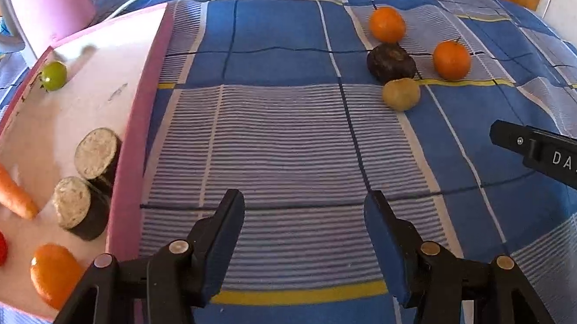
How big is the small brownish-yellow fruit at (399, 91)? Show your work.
True size ≈ 2.3 cm
Opposite edges: (397, 79), (404, 111)
Size in pixels = √((404 - 397)² + (111 - 79)²) = 33 px
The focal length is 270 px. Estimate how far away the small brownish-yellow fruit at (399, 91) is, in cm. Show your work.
Distance = focal length × true size / size in pixels = 270 × 2.3 / 33 = 18.8 cm
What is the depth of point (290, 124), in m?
0.176
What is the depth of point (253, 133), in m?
0.168
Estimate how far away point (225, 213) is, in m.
0.093
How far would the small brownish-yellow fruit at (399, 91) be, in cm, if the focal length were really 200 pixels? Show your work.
Distance = focal length × true size / size in pixels = 200 × 2.3 / 33 = 13.9 cm
